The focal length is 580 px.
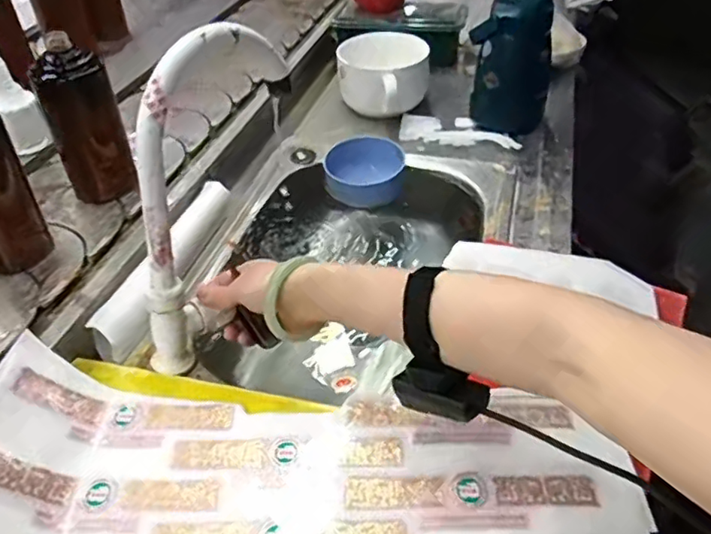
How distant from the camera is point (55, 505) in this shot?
0.445m

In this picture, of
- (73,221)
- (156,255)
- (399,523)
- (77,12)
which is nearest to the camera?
(399,523)

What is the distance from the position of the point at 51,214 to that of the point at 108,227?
77mm

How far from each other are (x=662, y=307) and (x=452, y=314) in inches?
12.88

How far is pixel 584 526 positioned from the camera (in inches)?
16.71

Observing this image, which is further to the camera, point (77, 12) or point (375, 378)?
point (77, 12)

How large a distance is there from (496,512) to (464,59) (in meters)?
0.875

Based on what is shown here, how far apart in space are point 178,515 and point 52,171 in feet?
1.768

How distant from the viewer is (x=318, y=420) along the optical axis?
500mm

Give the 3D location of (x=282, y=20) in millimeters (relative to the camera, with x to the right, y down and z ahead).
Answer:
(-152, -514, 1212)

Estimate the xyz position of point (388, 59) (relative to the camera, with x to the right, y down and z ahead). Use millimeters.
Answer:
(53, -333, 934)

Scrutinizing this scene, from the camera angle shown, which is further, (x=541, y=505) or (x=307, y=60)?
(x=307, y=60)

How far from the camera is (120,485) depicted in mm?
464

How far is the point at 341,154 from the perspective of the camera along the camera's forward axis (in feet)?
2.717

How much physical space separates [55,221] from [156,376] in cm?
28.3

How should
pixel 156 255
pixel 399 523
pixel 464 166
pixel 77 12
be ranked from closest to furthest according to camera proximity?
pixel 399 523 < pixel 156 255 < pixel 464 166 < pixel 77 12

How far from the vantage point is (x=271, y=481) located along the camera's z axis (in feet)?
1.517

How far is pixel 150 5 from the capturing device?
1.335 m

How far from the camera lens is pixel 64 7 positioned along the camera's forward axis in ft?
3.298

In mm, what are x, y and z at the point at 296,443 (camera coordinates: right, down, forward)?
(-49, 147, 485)

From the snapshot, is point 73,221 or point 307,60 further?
point 307,60

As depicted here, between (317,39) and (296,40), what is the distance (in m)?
0.043

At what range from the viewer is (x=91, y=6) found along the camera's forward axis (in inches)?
41.09
